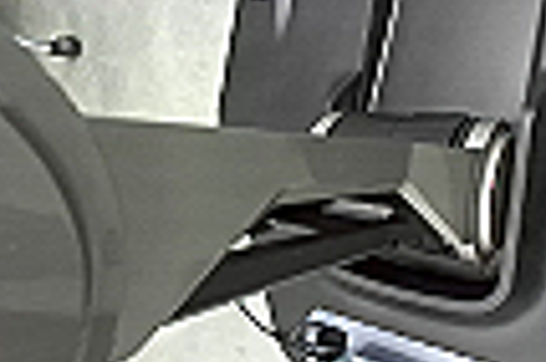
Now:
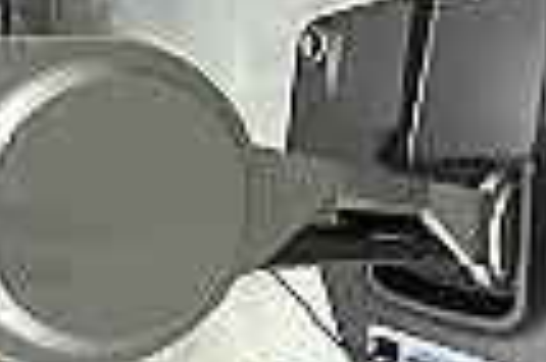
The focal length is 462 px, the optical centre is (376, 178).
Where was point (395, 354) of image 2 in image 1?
[343, 345]
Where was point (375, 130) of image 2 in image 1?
[333, 75]
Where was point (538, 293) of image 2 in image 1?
[527, 271]
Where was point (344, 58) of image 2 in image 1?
out of view
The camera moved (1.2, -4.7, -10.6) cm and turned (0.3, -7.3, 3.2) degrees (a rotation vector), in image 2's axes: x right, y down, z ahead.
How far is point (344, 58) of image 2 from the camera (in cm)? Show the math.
Same point in image 1: out of view, so can't triangulate
Depth by eye ≈ 69.6 cm
